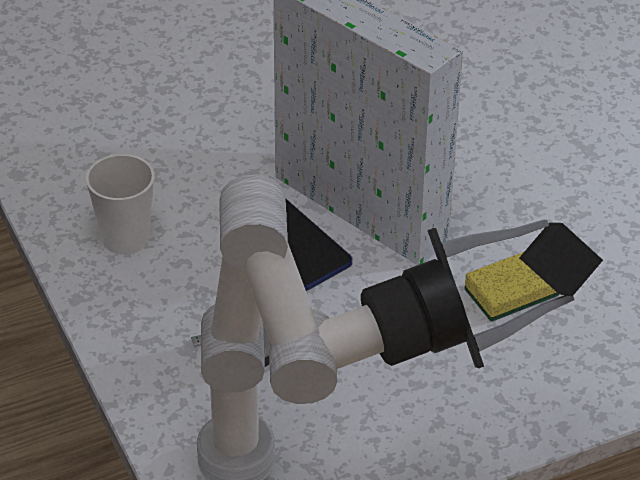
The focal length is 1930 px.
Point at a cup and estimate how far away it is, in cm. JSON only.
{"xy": [122, 201], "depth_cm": 208.8}
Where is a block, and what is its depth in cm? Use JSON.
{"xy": [561, 259], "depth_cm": 174.5}
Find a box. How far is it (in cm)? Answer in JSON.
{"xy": [367, 118], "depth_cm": 207.0}
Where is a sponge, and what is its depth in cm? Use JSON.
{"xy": [506, 287], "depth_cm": 209.1}
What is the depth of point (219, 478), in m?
1.91
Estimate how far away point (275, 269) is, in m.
1.70
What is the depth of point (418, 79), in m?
1.98
